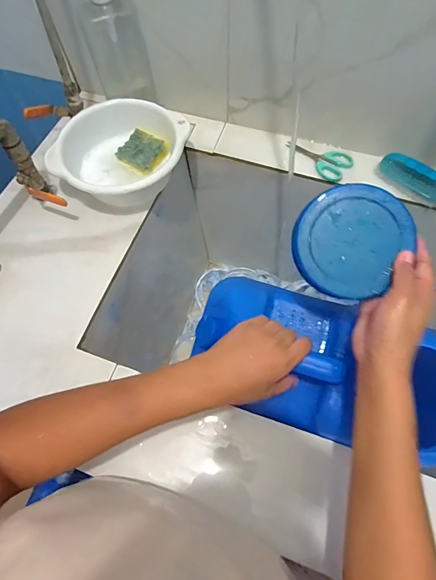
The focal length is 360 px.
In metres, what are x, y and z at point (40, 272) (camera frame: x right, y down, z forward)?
(-0.281, -0.028, 0.563)

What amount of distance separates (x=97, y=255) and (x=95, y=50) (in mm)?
339

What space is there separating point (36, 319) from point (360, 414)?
1.474 ft

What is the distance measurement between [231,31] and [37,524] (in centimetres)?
64.9

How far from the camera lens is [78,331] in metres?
0.52

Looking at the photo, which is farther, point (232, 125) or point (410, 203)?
point (232, 125)

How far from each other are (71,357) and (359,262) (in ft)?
1.29

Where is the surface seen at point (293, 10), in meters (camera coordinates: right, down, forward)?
(0.108, -0.401, 0.485)

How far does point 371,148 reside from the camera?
2.028 ft

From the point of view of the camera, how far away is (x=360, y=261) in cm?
37.1

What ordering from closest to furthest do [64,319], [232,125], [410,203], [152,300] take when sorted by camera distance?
[64,319], [410,203], [232,125], [152,300]

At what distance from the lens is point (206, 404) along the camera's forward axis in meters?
0.36

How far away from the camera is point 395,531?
11.92 inches

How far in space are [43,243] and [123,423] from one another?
1.217ft

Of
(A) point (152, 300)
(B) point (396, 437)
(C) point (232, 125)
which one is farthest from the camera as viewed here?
(A) point (152, 300)

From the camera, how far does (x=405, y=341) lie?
329 mm

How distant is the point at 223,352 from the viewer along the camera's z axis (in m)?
0.38

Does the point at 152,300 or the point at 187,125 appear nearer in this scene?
the point at 187,125

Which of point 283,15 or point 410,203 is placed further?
point 410,203

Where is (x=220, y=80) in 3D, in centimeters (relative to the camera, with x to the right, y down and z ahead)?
(0.4, -37.6, 61.4)

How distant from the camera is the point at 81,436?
33.3cm

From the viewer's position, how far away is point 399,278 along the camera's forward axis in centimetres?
34.8

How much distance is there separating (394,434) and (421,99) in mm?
488
